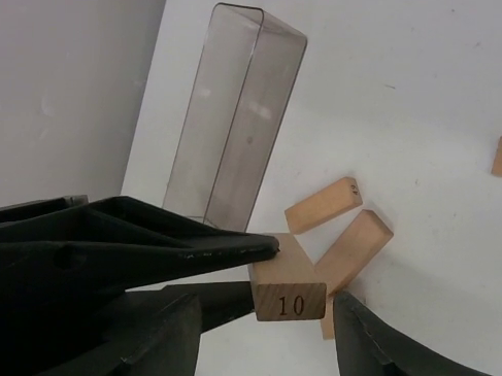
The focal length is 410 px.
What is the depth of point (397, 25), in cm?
32.0
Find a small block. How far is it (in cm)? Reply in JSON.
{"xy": [342, 197], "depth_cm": 34.1}
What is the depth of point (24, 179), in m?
0.627
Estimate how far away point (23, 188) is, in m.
0.631
